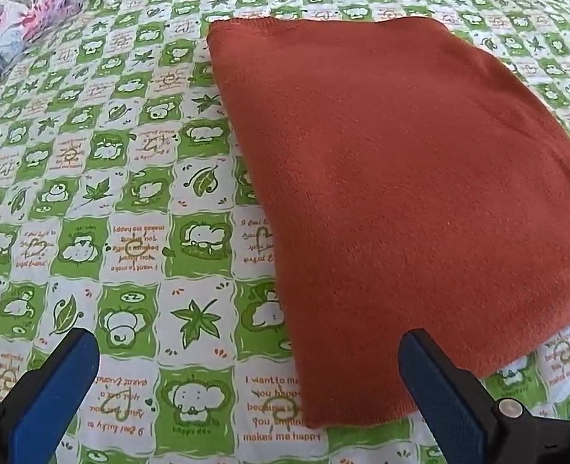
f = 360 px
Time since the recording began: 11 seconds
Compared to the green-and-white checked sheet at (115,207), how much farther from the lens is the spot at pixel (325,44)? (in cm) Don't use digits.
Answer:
Five centimetres
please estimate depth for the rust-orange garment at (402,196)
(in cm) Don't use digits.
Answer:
Eighteen centimetres
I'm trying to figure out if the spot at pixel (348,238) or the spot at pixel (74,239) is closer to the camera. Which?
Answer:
The spot at pixel (348,238)
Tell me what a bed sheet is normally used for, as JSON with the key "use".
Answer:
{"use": "covering a mattress"}
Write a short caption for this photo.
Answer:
Gripper above cloth on patterned fabric
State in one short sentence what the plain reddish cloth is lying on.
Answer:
The plain reddish cloth is lying on a green and white patterned sheet.
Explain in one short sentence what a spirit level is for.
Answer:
A spirit level shows whether a surface is perfectly horizontal or vertical.
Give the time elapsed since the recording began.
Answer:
11 seconds
